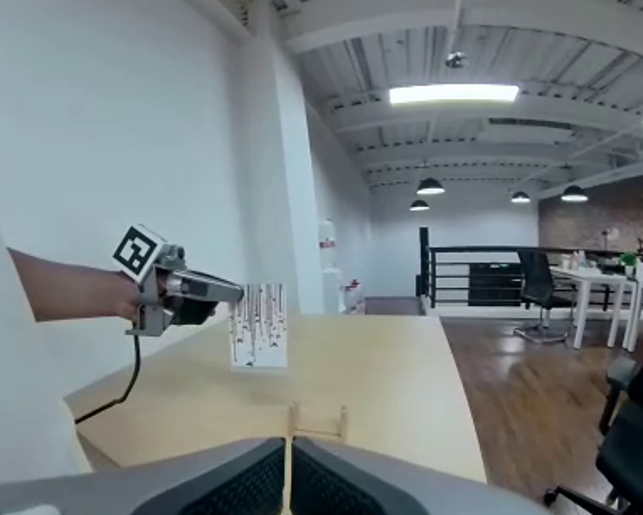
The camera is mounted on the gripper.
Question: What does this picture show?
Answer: A person's arm holds a gripper at a white card with a dark dripping pattern over a pale wooden table, with an open office in the background.

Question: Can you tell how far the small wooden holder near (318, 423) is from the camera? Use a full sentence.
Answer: From where the picture was taken, the small wooden holder near (318, 423) is about 38.2 centimeters away.

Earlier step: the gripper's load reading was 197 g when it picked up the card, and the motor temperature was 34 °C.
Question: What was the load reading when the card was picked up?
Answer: The load reading was 197 g.

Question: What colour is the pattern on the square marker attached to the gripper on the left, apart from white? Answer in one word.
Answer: Black

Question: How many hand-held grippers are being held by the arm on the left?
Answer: The arm on the left is holding one gripper.

